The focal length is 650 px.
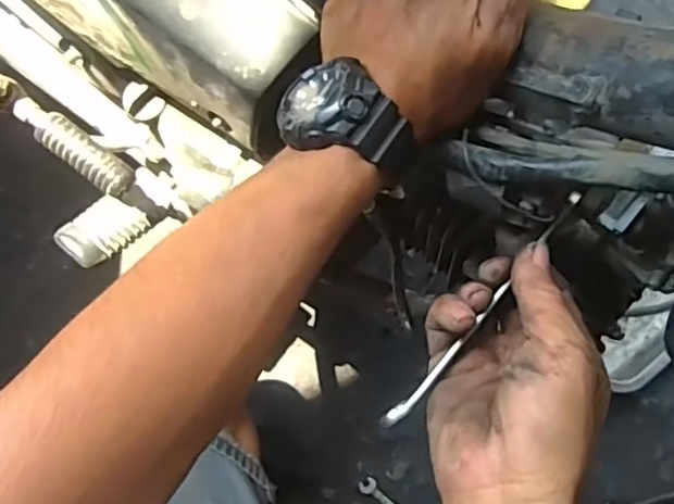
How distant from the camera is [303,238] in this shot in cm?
28.0

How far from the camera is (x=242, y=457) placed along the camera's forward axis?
54.4 cm

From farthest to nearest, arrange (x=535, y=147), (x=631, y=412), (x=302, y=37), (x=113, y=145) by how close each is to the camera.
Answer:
(x=631, y=412), (x=113, y=145), (x=302, y=37), (x=535, y=147)

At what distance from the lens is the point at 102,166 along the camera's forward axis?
408 mm

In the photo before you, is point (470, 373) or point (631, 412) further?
point (631, 412)

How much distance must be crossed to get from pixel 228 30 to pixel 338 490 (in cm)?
55.6

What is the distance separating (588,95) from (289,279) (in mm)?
150

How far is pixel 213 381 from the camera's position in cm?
24.4

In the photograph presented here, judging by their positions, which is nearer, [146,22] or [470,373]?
[470,373]

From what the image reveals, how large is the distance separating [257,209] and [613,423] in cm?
65.8

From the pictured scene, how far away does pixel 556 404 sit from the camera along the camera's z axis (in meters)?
0.269

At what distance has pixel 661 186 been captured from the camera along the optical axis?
269mm

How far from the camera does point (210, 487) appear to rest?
1.677 ft

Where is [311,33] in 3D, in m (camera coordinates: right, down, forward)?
(-0.014, -0.119, 0.354)

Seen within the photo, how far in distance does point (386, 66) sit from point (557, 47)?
78mm

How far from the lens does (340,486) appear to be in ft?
2.451

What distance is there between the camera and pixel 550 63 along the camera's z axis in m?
0.292

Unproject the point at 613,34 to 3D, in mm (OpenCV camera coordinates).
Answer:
(117, -92, 276)

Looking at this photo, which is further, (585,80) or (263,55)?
(263,55)

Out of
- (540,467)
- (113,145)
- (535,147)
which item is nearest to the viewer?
(540,467)

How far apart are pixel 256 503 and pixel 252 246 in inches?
13.54

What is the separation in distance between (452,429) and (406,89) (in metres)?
0.160

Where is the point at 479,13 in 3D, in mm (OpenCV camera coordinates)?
(64, -106, 288)
